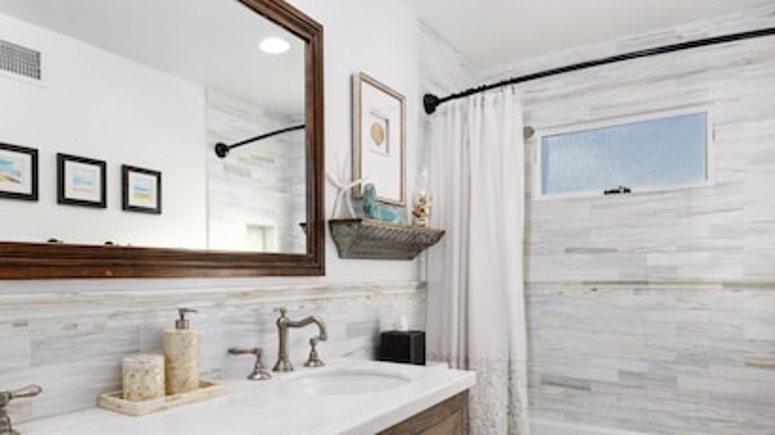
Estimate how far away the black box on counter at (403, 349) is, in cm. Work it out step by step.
Endpoints: (374, 348), (425, 348)
Real span ~ 21.6 cm
Apparent span = 425 - 374 = 51 px
Focal length ~ 540 px
Distance = focal length * real span / apparent span = 540 * 21.6 / 51 = 228.7 cm
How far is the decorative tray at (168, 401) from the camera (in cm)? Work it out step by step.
Endpoints: (98, 406), (223, 392)
Real span ~ 29.7 cm
Apparent span = sqrt((223 - 98)**2 + (406 - 392)**2) = 126 px
Distance = focal length * real span / apparent span = 540 * 29.7 / 126 = 127.3 cm
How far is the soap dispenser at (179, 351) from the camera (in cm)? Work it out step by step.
Endpoints: (180, 307), (185, 393)
Real span ~ 21.7 cm
Apparent span = sqrt((185 - 180)**2 + (393 - 307)**2) = 86 px
Distance = focal length * real span / apparent span = 540 * 21.7 / 86 = 136.3 cm
